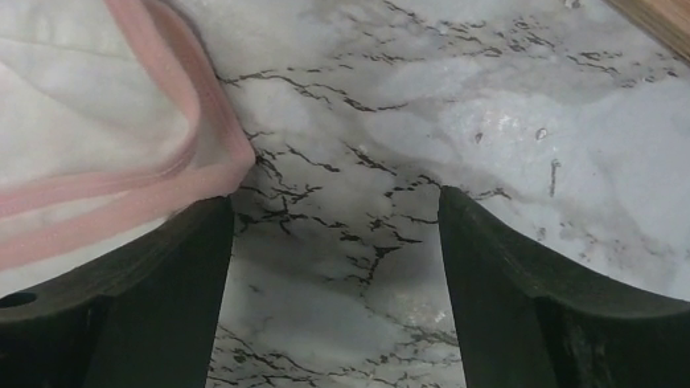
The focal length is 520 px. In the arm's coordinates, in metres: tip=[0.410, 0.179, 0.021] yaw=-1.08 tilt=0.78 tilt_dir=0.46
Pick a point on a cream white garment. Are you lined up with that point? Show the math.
Cream white garment: pixel (73, 84)
Going straight down, the gripper lands at: (336, 197)
Gap right in the picture ≈ -0.073 m
Gap up in the picture ≈ 0.033 m
Picture right, in the arm's axes = (cos(yaw), sin(yaw)) = (cos(-1.08), sin(-1.08)) = (0.471, -0.882)
Picture up, in the arm's axes = (-sin(yaw), cos(yaw)) = (0.882, 0.471)
Move = gap right × picture right + gap up × picture up = -0.073 × (0.471, -0.882) + 0.033 × (0.882, 0.471) = (-0.005, 0.080) m
New position = tip + move = (0.410, 0.179) + (-0.005, 0.080) = (0.405, 0.259) m
Distance to move = √((-0.005)² + 0.080²) = 0.080 m
Lined up (within 0.02 m)? 0.080 ≥ 0.02, so no
